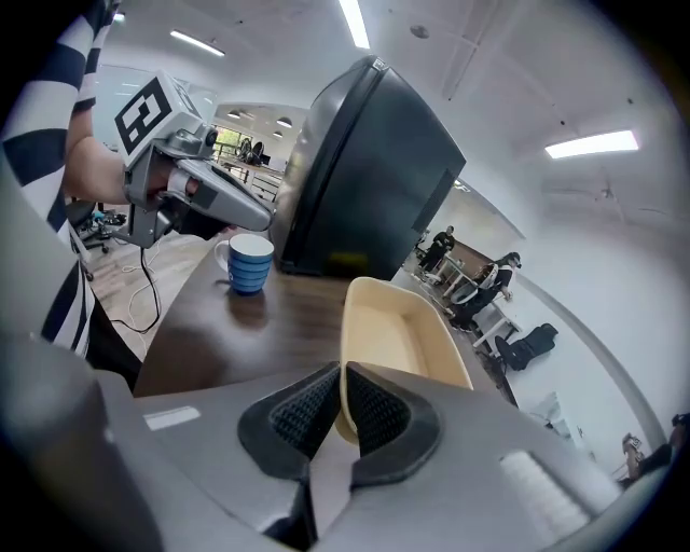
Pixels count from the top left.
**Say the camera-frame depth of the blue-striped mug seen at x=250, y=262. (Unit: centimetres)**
I'd estimate 24.0 cm.

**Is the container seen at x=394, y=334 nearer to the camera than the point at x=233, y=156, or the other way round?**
The container seen at x=394, y=334, it seems.

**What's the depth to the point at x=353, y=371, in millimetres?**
Estimated at 97 mm.

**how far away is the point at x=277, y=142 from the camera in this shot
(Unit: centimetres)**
About 347.1 cm.

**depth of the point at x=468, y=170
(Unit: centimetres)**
About 219.8 cm.

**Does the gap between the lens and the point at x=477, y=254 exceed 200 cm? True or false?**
true

